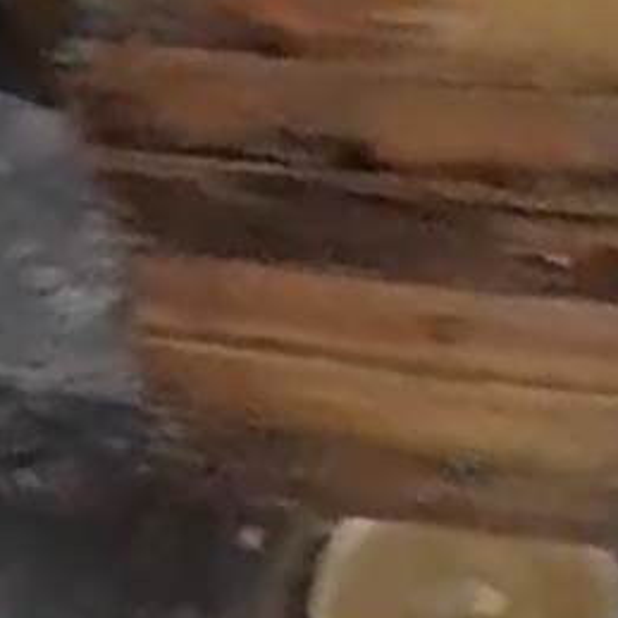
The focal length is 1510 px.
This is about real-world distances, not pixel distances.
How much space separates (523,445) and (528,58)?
427 mm

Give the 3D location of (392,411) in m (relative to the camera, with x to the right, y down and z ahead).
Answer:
(0.081, 0.099, 1.460)

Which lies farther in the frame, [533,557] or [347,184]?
[533,557]

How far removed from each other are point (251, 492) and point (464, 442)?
0.814ft

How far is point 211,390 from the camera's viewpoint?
1504mm

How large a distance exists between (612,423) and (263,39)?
486 mm

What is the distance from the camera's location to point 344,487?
1.541m

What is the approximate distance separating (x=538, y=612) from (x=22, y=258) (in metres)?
1.439

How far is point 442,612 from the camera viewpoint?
1538 mm

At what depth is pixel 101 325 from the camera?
2744 millimetres

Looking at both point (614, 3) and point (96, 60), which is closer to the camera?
point (614, 3)

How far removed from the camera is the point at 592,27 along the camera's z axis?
1.108 metres

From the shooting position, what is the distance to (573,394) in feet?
4.432

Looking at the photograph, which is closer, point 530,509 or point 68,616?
point 530,509

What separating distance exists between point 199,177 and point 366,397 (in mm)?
295

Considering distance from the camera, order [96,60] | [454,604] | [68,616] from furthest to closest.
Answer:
[68,616] > [454,604] > [96,60]

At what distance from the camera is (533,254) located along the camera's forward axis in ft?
4.150

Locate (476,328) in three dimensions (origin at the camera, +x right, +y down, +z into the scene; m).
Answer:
(0.149, 0.017, 1.340)

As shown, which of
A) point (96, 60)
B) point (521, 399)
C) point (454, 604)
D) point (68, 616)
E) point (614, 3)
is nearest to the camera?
point (614, 3)

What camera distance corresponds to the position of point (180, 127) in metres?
1.256

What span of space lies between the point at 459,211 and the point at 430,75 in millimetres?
138

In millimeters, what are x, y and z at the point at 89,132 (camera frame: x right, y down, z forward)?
(-183, -148, 1274)

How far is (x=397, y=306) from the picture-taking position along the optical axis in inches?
53.44
